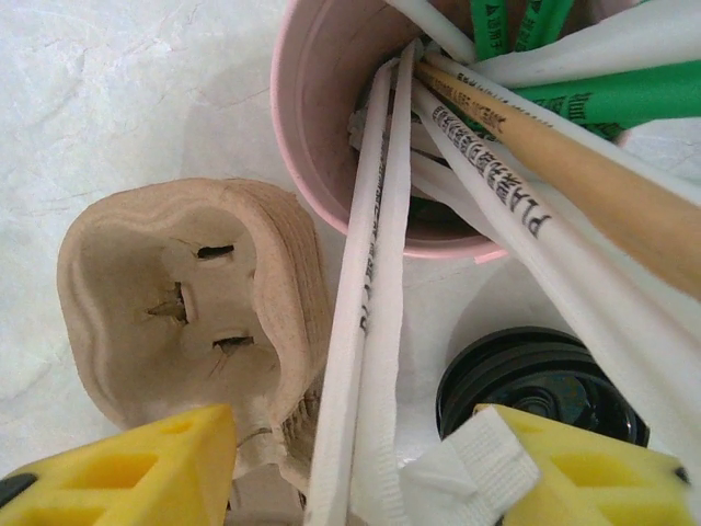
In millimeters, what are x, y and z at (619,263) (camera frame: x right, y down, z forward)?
(40, 0, 62)

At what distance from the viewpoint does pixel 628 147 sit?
0.204 metres

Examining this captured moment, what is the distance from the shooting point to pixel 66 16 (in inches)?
10.02

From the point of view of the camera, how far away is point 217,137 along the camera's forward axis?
24.7 centimetres

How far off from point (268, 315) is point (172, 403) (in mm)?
65

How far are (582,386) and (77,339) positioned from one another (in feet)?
0.746

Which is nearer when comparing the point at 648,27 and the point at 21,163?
the point at 648,27

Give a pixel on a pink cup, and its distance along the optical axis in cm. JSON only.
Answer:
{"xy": [299, 133], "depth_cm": 13.6}

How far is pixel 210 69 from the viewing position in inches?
9.49

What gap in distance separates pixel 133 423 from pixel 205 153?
5.85 inches

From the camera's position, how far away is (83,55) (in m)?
0.256

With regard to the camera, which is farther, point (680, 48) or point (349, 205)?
point (349, 205)

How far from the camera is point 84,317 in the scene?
182mm

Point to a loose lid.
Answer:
(536, 384)

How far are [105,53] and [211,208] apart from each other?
165mm

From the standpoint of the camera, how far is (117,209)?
0.169 meters

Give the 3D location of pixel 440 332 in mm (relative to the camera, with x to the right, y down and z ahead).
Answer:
(53, 38, 238)

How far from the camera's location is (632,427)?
0.188 metres

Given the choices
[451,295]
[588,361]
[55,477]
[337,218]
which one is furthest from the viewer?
[451,295]
